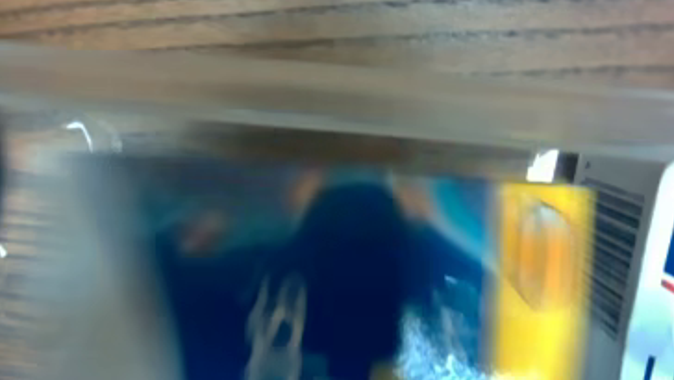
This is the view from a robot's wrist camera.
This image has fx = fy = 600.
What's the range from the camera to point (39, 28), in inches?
6.0 inches.
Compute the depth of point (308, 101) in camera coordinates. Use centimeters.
15.5 centimeters.
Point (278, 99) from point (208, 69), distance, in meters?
0.020 meters.
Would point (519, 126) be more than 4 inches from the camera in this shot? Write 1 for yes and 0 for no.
1
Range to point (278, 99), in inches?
6.1 inches.
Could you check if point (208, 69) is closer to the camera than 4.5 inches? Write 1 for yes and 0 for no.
0
